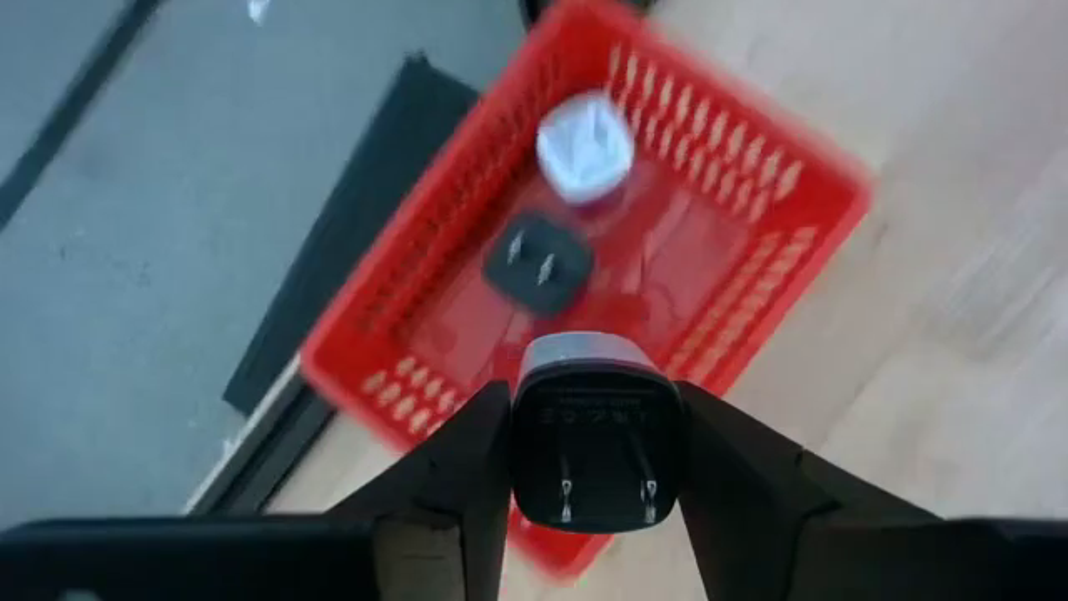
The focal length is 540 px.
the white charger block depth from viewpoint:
0.181 metres
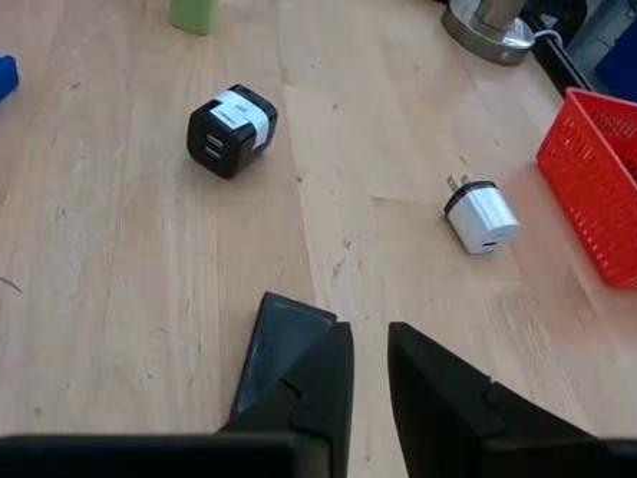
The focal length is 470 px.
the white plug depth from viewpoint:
0.269 metres
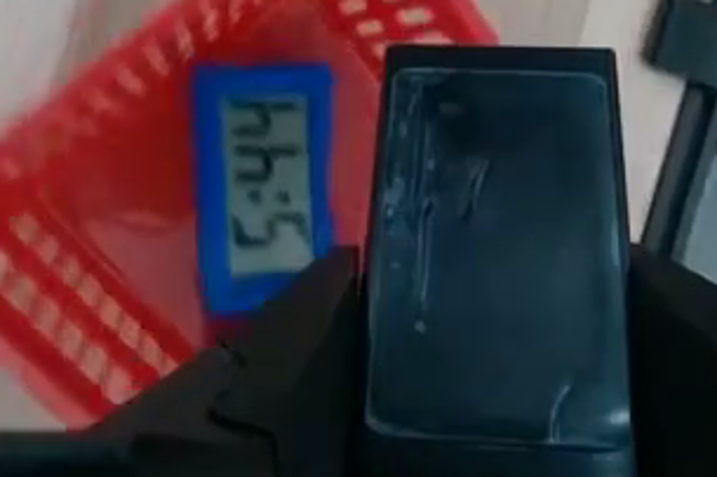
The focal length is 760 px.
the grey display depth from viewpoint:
0.179 metres
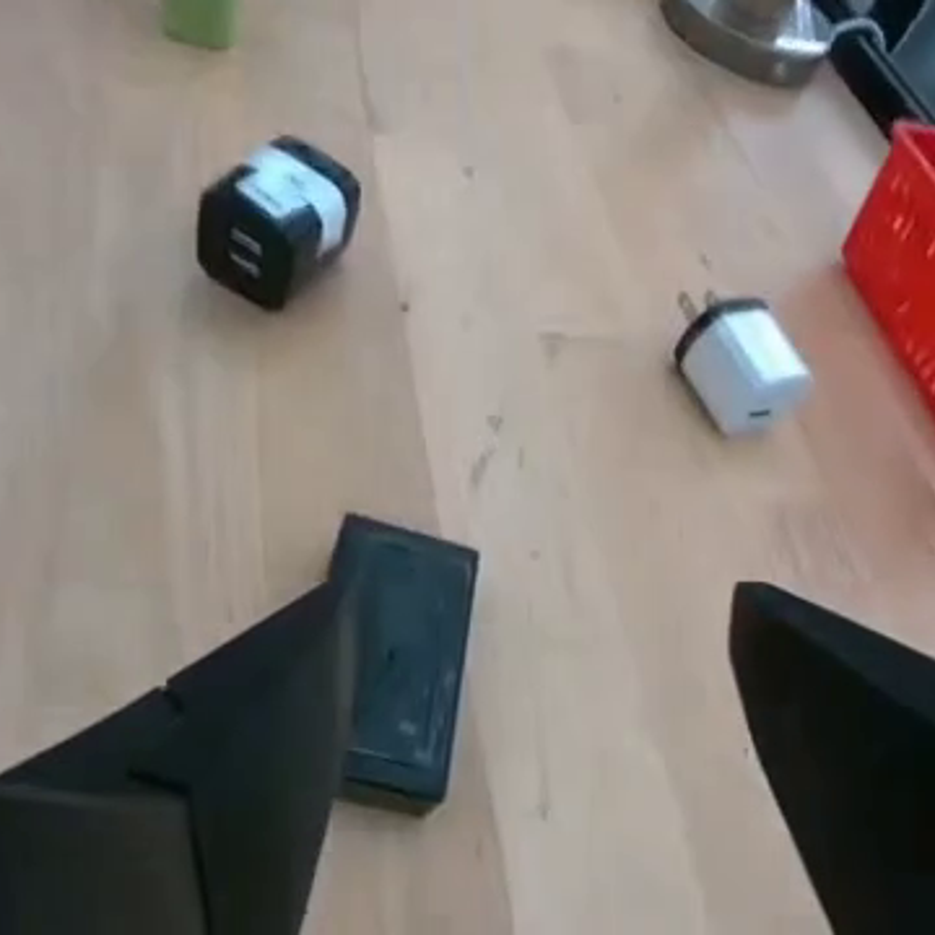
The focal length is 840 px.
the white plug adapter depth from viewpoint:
0.265 metres
